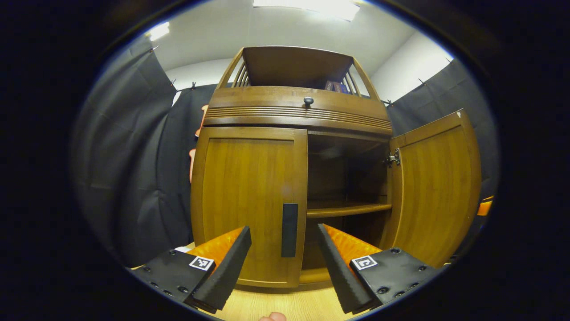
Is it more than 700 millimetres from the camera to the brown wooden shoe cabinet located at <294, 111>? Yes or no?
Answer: no
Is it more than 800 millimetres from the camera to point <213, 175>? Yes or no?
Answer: no
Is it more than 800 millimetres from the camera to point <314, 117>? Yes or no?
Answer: no
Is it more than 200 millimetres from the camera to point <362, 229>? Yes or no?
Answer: yes
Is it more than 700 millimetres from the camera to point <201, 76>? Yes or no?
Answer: yes
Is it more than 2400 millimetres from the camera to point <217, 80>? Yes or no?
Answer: no
